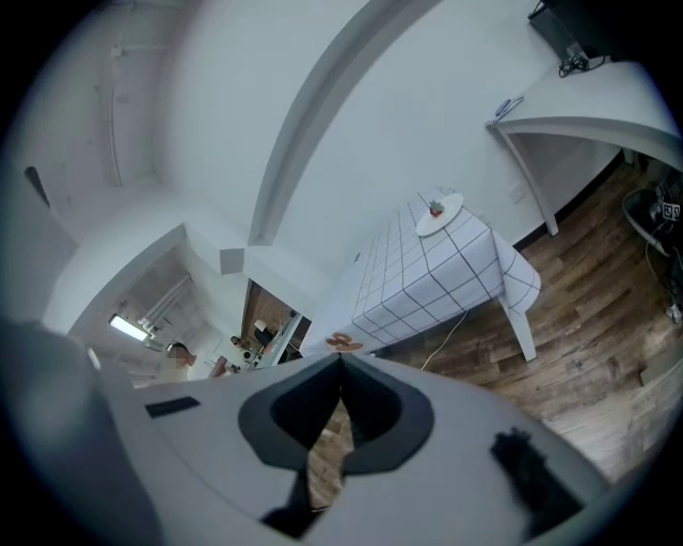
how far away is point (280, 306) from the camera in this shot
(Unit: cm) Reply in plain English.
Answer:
The z-distance from the camera to point (280, 306) is 201.2 cm.
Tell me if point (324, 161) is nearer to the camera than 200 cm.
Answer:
yes
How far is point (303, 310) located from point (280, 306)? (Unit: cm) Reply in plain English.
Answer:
A string stretched from point (303, 310) to point (280, 306) would measure 66.4 cm.
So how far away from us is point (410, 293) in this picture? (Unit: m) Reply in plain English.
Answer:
Point (410, 293) sits 0.318 m from the camera.
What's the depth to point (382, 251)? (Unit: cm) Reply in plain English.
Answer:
In this image, the depth of point (382, 251) is roughly 60.6 cm.
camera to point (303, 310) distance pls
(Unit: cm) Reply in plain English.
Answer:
Seen from the camera, point (303, 310) lies at a depth of 151.8 cm.
